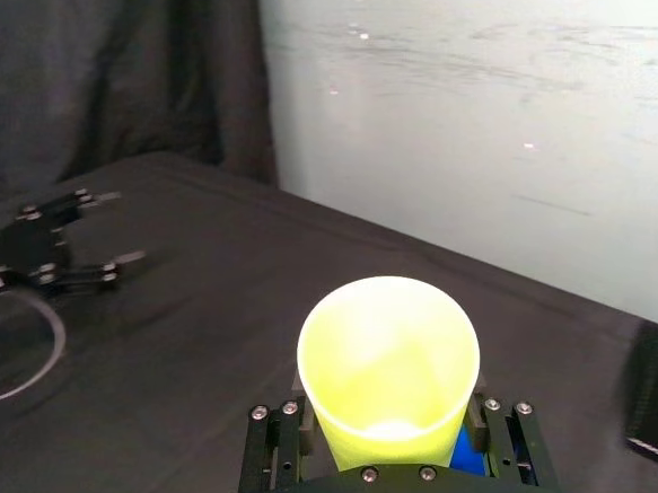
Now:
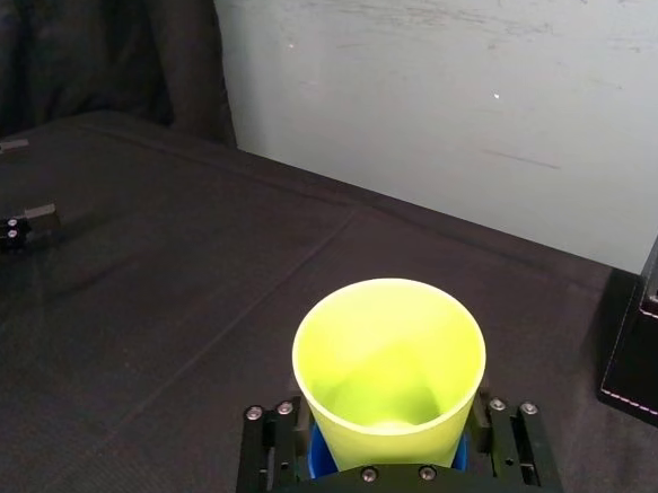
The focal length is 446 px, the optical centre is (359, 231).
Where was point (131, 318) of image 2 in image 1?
[195, 351]
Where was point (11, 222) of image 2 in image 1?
[106, 267]
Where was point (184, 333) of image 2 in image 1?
[242, 367]
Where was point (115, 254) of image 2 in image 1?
[178, 290]
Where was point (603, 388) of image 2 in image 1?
[632, 437]
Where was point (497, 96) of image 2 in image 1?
[529, 145]
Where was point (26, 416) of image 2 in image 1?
[109, 437]
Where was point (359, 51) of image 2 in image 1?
[398, 100]
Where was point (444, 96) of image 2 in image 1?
[478, 144]
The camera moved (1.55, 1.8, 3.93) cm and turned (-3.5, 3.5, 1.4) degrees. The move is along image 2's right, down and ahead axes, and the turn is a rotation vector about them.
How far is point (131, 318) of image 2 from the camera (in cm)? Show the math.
Match in image 1: (195, 351)
Lens distortion: small
Without the rotation = (195, 351) rotated by (3.5, -3.5, -1.4) degrees = (169, 329)
Parallax in x = 169 − 131 = 38 px
Pixels from centre = 169 − 359 = -190 px
Depth = (focal length × move right − pixels from centre × move ahead) ÷ parallax = (446 × 1.55 − (-190) × 3.93) ÷ 38 = (691.3 − (-746.7)) ÷ 38 = 1438 ÷ 38 = 37.8 cm
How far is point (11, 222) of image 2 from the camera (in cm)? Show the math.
Match in image 1: (106, 267)
Lens distortion: small
Without the rotation = (106, 267) rotated by (3.5, -3.5, -1.4) degrees = (70, 247)
Parallax in x = 70 − 11 = 59 px
Pixels from centre = 70 − 359 = -289 px
Depth = (focal length × move right − pixels from centre × move ahead) ÷ parallax = (446 × 1.55 − (-289) × 3.93) ÷ 59 = (691.3 − (-1135.77)) ÷ 59 = 1827.07 ÷ 59 = 31.0 cm
